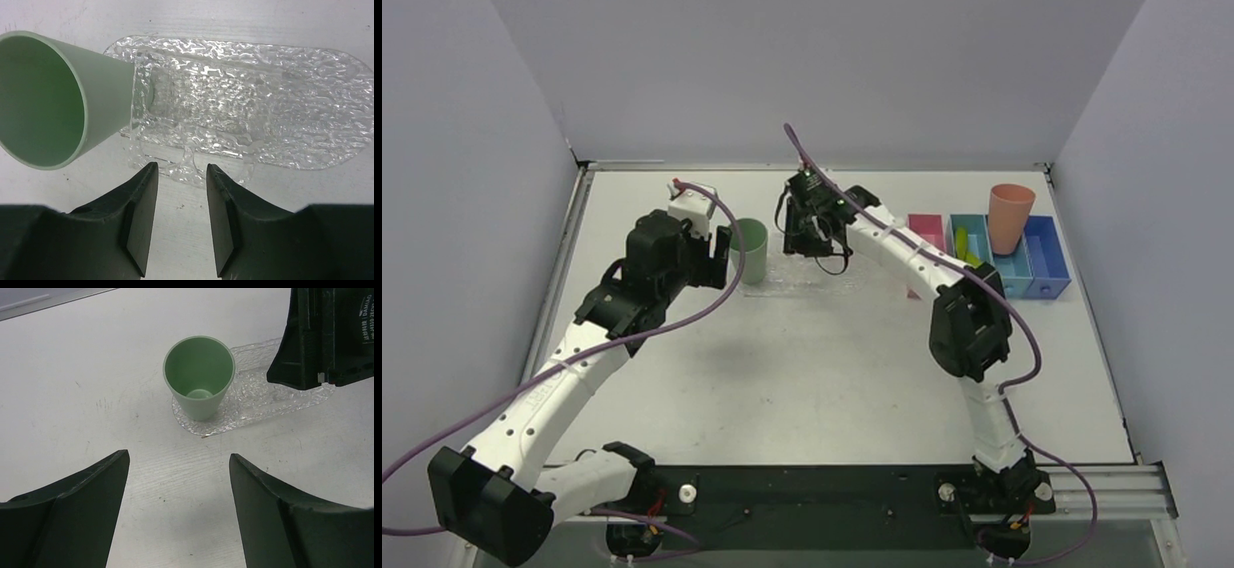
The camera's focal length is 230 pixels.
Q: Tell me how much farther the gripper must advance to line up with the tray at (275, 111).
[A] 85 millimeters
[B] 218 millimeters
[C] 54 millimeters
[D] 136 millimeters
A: [A]
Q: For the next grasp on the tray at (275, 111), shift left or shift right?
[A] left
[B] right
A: [B]
